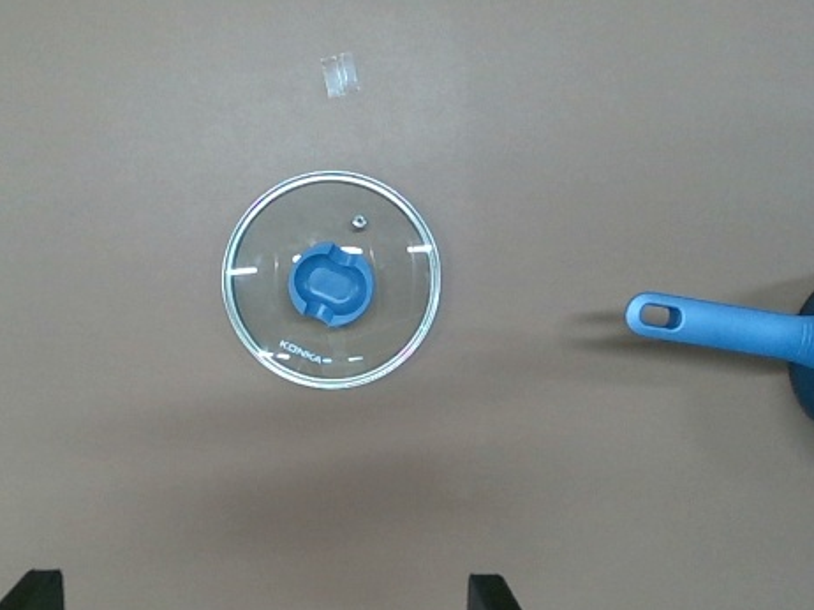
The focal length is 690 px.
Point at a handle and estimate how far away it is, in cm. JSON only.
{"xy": [802, 339], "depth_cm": 45.4}
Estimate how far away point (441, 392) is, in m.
0.552
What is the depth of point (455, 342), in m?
0.547
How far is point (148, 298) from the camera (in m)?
0.546
